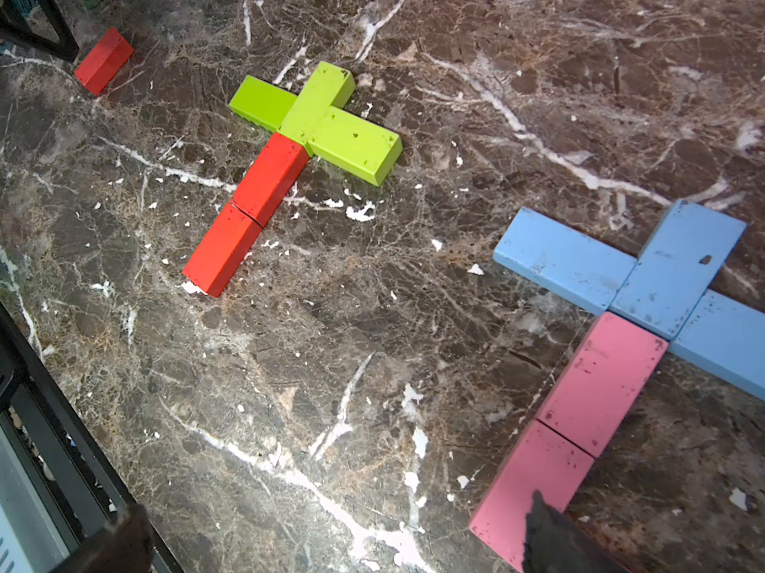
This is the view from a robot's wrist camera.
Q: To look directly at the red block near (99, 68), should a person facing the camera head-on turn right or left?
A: right
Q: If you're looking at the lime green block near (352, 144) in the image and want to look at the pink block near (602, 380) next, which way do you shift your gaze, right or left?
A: right
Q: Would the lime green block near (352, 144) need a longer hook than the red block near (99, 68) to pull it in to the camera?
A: no
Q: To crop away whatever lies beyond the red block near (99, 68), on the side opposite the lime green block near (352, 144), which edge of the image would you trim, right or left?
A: left
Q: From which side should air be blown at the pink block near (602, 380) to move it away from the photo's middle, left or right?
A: left
